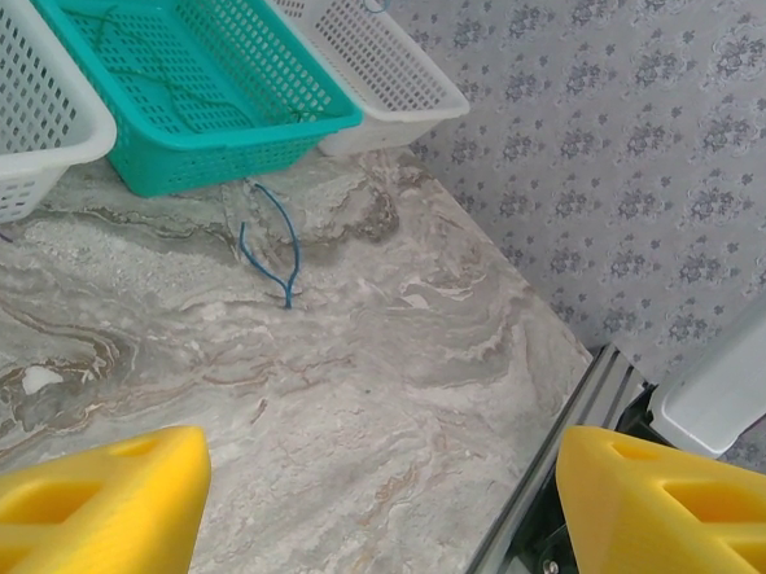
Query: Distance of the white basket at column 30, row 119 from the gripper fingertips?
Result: Approx. 15.8 inches
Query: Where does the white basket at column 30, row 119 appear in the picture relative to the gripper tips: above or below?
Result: Above
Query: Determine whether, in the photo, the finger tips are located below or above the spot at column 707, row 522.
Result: Above
